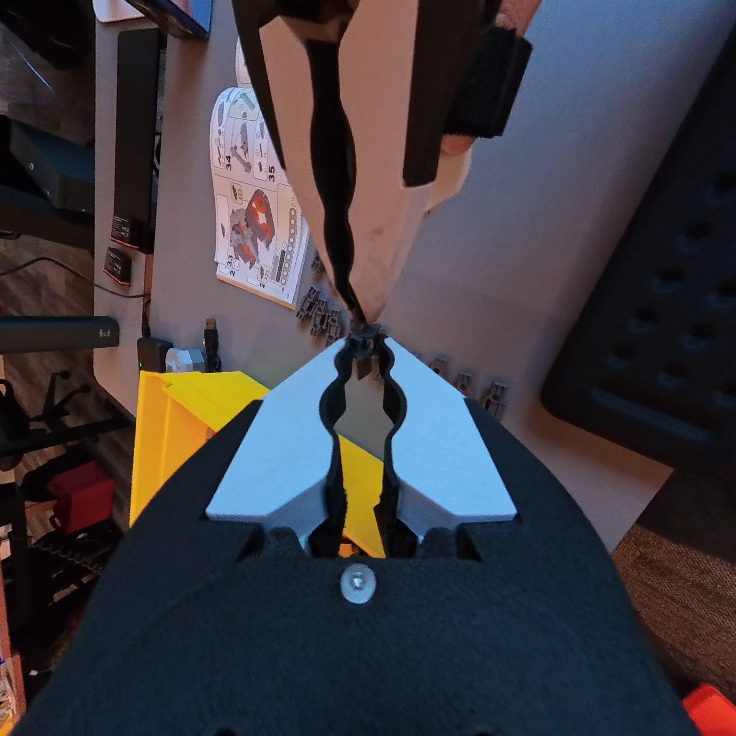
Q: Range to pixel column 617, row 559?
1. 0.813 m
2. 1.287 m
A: 1
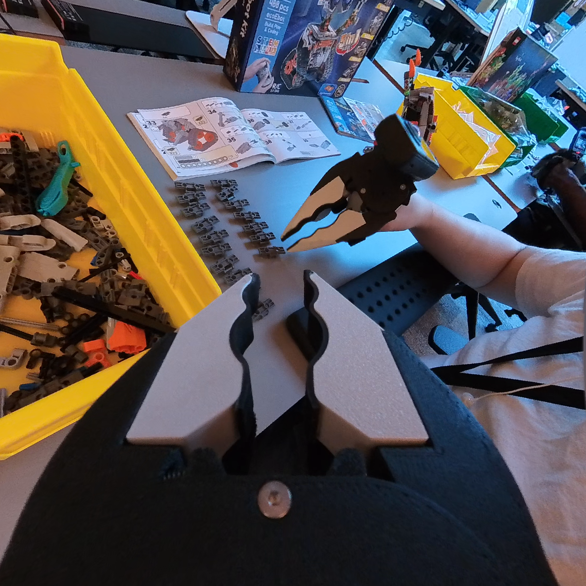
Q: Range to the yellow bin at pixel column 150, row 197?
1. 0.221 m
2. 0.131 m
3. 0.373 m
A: 1
